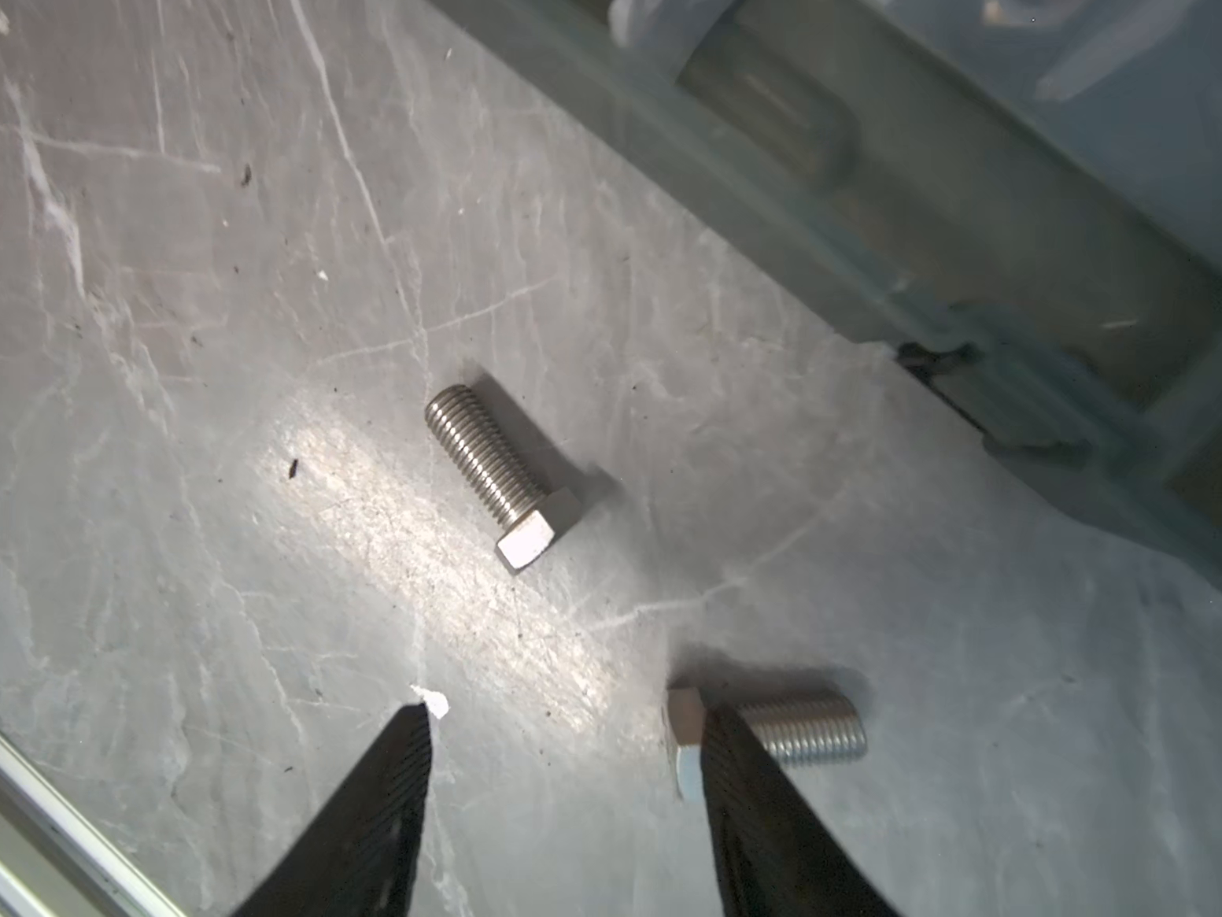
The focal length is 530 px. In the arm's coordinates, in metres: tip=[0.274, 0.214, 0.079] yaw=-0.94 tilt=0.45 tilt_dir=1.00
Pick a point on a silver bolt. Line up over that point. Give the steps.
Silver bolt: pixel (532, 515)
Where the gripper would land: (595, 601)
Offset right in the picture ≈ -0.014 m
Offset up in the picture ≈ 0.029 m
Picture right, in the arm's axes = (cos(yaw), sin(yaw)) = (cos(-0.94), sin(-0.94)) = (0.590, -0.808)
Picture up, in the arm's axes = (-sin(yaw), cos(yaw)) = (0.808, 0.590)
Move = offset right × picture right + offset up × picture up = -0.014 × (0.590, -0.808) + 0.029 × (0.808, 0.590) = (0.015, 0.028) m
Target = tip + move = (0.274, 0.214) + (0.015, 0.028) = (0.289, 0.242) m
Length of the move = √(0.015² + 0.028²) = 0.032 m
Lined up to begin with (within 0.02 m)? 0.032 ≥ 0.02, so no
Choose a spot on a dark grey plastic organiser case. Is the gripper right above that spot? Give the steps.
Dark grey plastic organiser case: pixel (1141, 377)
Where the gripper would land: (595, 601)
Offset right in the picture ≈ 0.134 m
Offset up in the picture ≈ 0.061 m
Picture right, in the arm's axes = (cos(yaw), sin(yaw)) = (cos(-0.94), sin(-0.94)) = (0.590, -0.808)
Picture up, in the arm's axes = (-sin(yaw), cos(yaw)) = (0.808, 0.590)
Move = offset right × picture right + offset up × picture up = 0.134 × (0.590, -0.808) + 0.061 × (0.808, 0.590) = (0.128, -0.072) m
Target = tip + move = (0.274, 0.214) + (0.128, -0.072) = (0.402, 0.142) m
Length of the move = √(0.128² + (-0.072)²) = 0.147 m
Lined up (within 0.02 m)? 0.147 ≥ 0.02, so no
